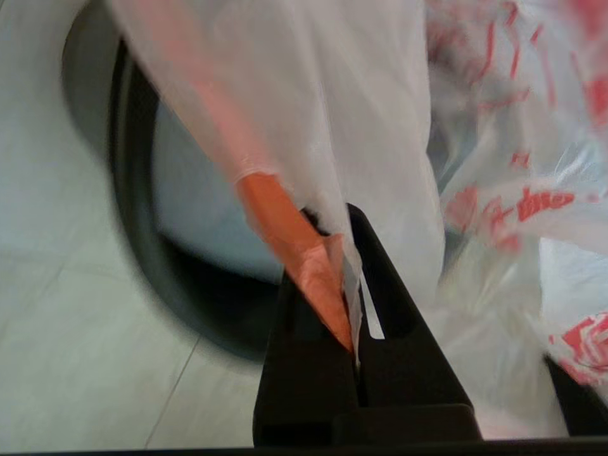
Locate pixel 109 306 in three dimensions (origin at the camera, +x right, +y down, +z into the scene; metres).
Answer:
(-0.211, 0.085, 0.440)

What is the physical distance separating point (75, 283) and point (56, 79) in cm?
19.4

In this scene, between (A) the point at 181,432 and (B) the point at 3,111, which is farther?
(A) the point at 181,432

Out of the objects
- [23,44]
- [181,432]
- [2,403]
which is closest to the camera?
[23,44]

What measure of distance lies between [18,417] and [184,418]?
0.205 meters

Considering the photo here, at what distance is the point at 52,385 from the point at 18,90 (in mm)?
301

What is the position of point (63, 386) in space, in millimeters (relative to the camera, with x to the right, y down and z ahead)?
(-263, 173, 440)

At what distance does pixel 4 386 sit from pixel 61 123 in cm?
26.9

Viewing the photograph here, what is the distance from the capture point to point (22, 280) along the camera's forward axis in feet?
1.246

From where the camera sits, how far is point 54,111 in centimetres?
35.3

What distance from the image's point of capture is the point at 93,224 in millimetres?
402

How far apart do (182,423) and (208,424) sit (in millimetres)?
44

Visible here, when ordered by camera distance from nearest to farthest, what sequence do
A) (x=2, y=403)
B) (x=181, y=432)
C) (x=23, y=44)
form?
(x=23, y=44) → (x=2, y=403) → (x=181, y=432)

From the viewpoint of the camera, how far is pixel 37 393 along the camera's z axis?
42.4 cm

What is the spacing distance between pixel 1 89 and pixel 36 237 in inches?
5.13

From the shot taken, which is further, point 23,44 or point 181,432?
point 181,432

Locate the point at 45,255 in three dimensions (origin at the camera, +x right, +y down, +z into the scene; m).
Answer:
(-0.246, 0.026, 0.385)

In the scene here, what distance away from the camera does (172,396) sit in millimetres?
536

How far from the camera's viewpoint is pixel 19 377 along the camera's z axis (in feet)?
1.339

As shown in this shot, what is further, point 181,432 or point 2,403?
point 181,432

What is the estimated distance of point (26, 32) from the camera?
324mm

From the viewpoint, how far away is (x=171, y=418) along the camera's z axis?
1.797 ft

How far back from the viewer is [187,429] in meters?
0.572
